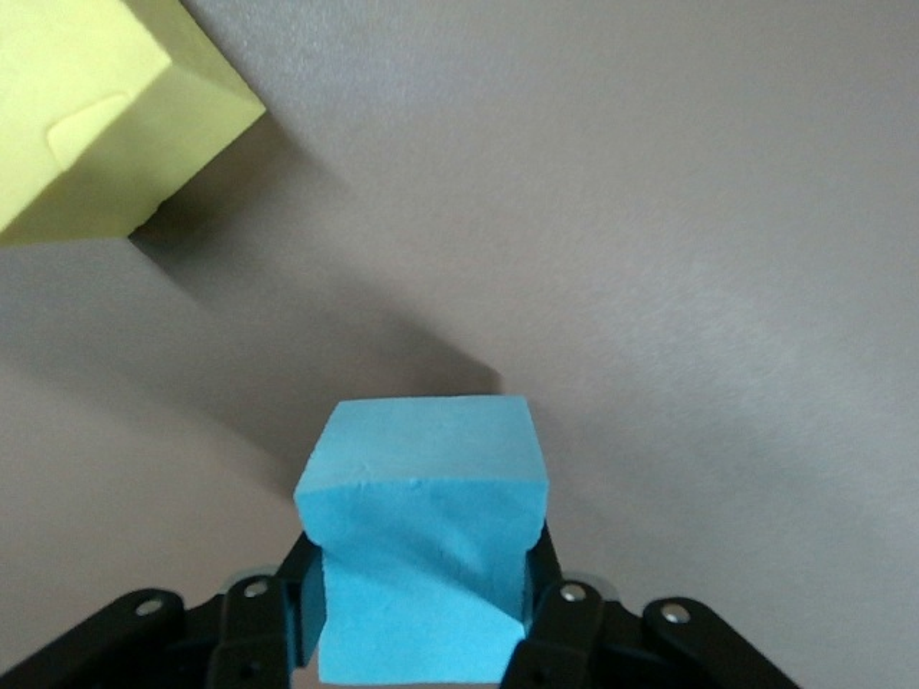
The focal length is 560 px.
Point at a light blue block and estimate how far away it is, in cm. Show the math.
Position in the image: (422, 491)
Edge pixels: (315, 541), (538, 538)
Apparent span = √((538 - 315)² + (541 - 538)²) = 223 px
Physical span ≈ 5.5 cm
Distance = focal length × physical span / apparent span = 560 × 5.5 / 223 = 13.8 cm
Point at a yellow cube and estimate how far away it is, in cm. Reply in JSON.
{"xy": [119, 96], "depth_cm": 11.8}
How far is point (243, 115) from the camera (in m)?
0.17
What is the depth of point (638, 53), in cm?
17.1
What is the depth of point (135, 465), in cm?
20.4
